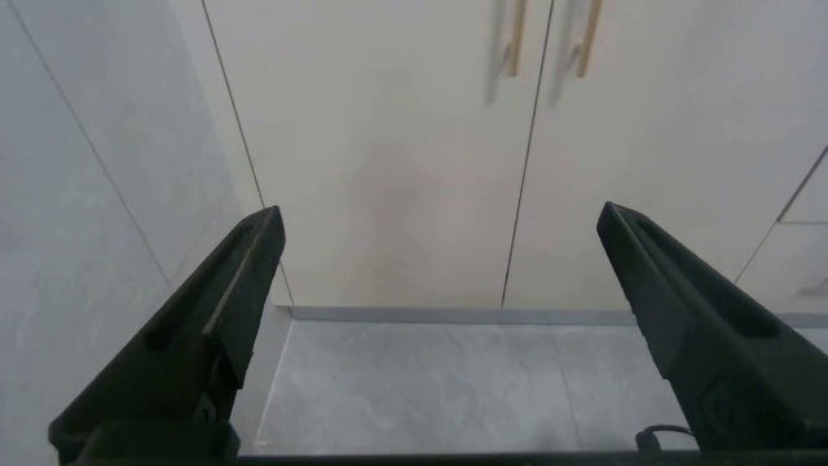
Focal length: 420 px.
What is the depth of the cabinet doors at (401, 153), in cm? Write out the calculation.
Real span ≈ 38.8 cm
Edges: (252, 153), (524, 153)
Apparent span = 524 - 252 = 272 px
Depth = focal length * real span / apparent span = 420 * 38.8 / 272 = 59.9 cm
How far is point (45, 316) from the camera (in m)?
0.330
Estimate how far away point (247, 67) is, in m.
0.525
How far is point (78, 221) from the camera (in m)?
0.352
